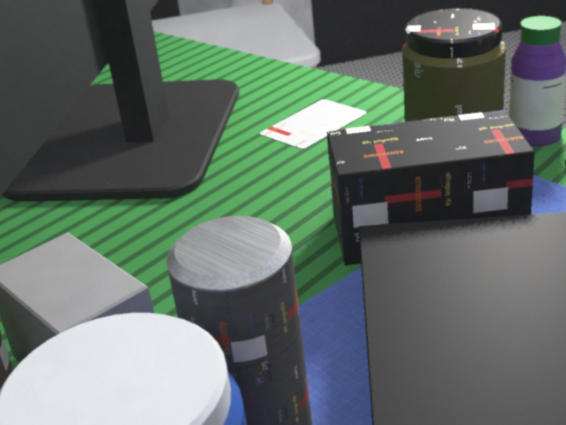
Find the distance between the jar @ (453, 65) and the camera. Round it.
63 cm
Can you measure the monitor @ (37, 82) to the box @ (427, 173)? Round it.
27 cm
Let me check the distance from point (251, 238) to point (12, 357). Round it.
24 cm
In this photo, does point (361, 323) lie less than 80 cm from the point the shot was taken from? (Y/N)
Y
